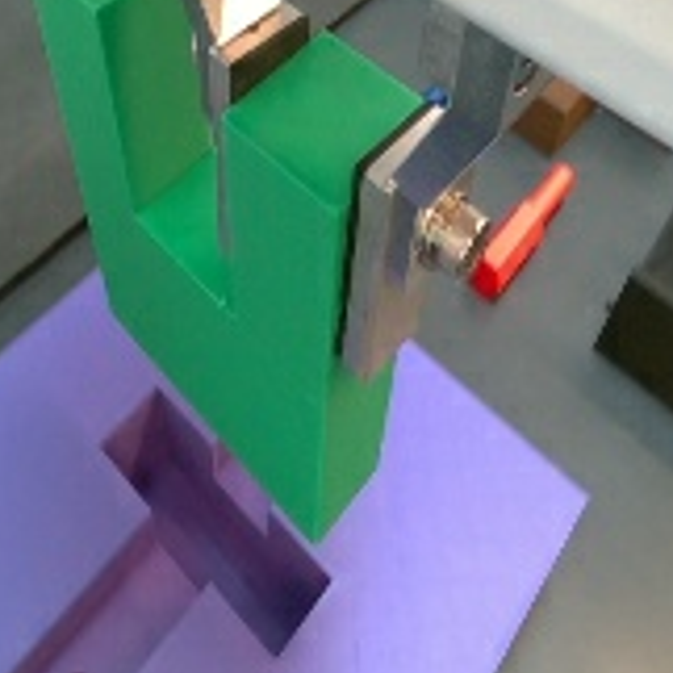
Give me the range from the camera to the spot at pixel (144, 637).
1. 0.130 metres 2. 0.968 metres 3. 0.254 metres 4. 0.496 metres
3
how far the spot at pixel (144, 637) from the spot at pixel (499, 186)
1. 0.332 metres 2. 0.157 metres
1
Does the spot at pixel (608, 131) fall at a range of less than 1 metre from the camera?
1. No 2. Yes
2
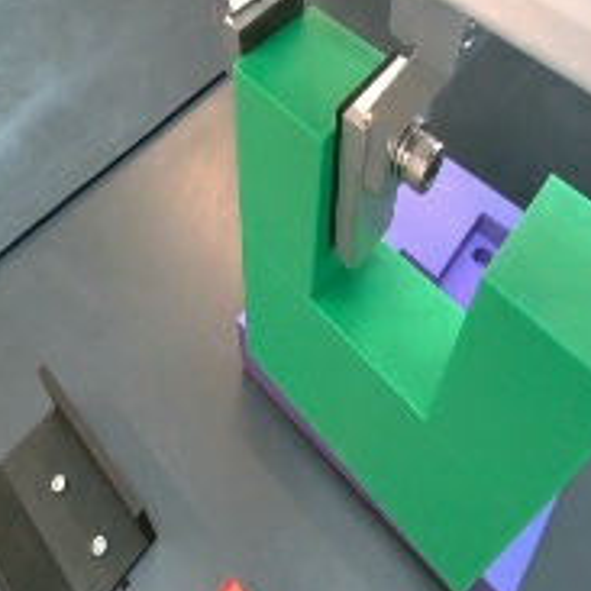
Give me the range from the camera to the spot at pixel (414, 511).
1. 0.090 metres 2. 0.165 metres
2
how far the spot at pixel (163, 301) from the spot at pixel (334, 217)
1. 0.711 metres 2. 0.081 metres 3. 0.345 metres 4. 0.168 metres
3
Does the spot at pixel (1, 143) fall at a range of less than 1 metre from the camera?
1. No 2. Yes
2
